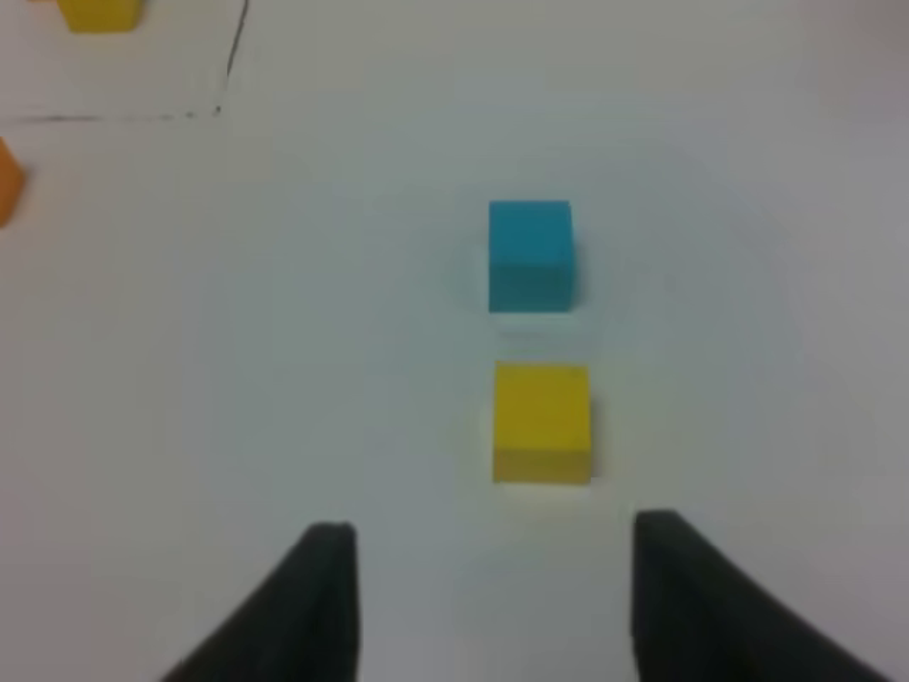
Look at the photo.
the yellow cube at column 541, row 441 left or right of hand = right
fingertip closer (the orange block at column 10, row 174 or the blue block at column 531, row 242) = blue block
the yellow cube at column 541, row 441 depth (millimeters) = 345
